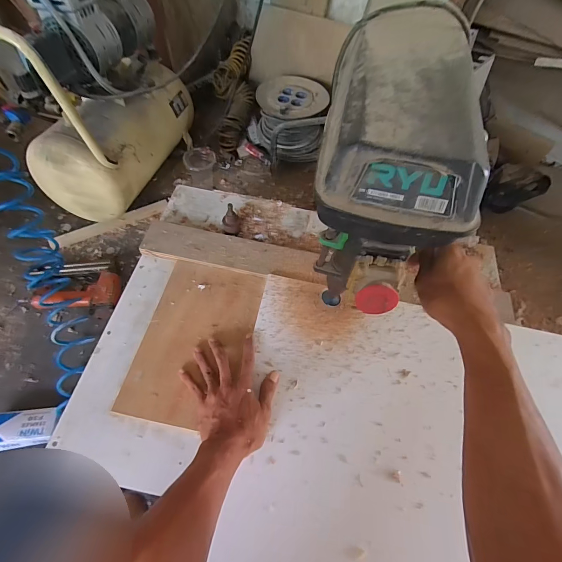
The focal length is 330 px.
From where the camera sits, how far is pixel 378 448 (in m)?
0.467

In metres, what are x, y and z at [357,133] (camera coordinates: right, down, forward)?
(0.063, -0.121, 0.270)

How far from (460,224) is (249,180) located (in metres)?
0.864

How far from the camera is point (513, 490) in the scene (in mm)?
251

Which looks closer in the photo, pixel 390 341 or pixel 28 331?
pixel 390 341

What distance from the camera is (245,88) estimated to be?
3.528 feet

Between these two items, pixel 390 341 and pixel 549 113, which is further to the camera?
pixel 549 113

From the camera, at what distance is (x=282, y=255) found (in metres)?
0.632

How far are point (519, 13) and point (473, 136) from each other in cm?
101.6

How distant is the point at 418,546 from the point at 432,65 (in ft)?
1.833

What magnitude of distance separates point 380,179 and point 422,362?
374mm

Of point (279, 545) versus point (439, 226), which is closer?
point (439, 226)

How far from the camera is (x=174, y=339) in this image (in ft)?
1.787

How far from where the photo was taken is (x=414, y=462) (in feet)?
1.527

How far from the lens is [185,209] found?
692mm

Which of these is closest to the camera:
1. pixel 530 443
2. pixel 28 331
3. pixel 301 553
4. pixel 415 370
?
pixel 530 443

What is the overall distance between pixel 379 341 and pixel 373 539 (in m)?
0.265

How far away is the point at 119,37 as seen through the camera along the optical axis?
2.427 ft

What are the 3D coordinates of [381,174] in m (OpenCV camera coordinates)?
(0.082, -0.087, 0.269)

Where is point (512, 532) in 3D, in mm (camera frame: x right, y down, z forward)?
(169, 184, 240)

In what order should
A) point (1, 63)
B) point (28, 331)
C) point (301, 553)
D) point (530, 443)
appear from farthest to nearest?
point (1, 63)
point (28, 331)
point (301, 553)
point (530, 443)

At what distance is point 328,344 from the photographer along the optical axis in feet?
1.773

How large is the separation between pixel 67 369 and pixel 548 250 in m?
1.334
